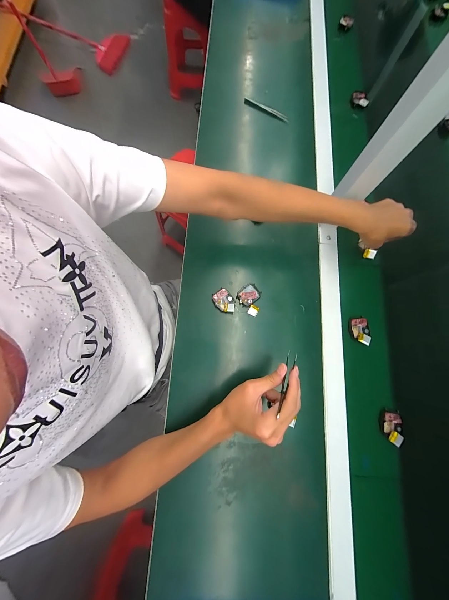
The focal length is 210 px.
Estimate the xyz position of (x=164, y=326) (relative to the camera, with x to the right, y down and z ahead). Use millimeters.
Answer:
(-159, 70, 547)

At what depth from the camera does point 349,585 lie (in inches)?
13.55

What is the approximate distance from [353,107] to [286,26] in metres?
0.340

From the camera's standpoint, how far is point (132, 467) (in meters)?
0.338

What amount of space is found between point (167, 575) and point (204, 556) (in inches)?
2.45

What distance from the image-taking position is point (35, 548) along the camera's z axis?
0.963 m

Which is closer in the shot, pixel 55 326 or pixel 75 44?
pixel 55 326

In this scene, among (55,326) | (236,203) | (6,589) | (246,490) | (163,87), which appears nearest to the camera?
(55,326)

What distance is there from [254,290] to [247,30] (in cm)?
76.9

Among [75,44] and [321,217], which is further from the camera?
[75,44]

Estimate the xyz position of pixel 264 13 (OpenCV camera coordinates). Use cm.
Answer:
(12.0, -85.6, 62.3)

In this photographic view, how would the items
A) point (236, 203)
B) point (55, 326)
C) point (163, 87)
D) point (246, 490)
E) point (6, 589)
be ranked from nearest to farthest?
point (55, 326) < point (236, 203) < point (246, 490) < point (6, 589) < point (163, 87)

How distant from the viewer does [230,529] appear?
35.9cm

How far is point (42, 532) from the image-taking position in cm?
24.6

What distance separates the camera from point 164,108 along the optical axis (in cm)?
146.4

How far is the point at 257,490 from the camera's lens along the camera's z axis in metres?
0.376

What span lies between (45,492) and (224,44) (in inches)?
40.09

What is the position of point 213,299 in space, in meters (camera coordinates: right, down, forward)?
(-0.022, 0.000, 0.430)

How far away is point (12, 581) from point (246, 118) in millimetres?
1961

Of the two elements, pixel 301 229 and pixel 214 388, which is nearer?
pixel 214 388

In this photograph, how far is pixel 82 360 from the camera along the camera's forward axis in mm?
251

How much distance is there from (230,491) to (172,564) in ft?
0.462

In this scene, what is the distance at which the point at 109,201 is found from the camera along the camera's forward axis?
244 mm
